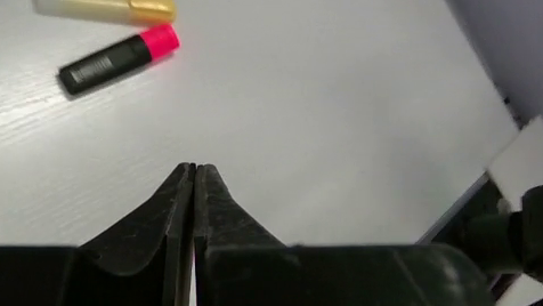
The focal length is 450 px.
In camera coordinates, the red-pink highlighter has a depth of 0.364 meters.
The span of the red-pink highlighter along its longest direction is 0.105 meters.
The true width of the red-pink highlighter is 0.026 meters.
